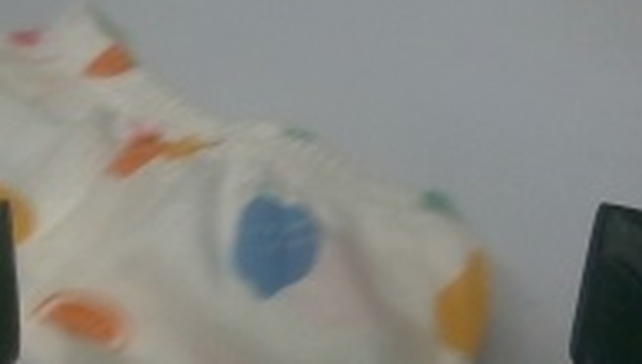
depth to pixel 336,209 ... 0.21m
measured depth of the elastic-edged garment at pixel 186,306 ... 0.20m
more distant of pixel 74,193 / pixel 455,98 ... pixel 455,98
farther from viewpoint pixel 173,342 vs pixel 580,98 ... pixel 580,98
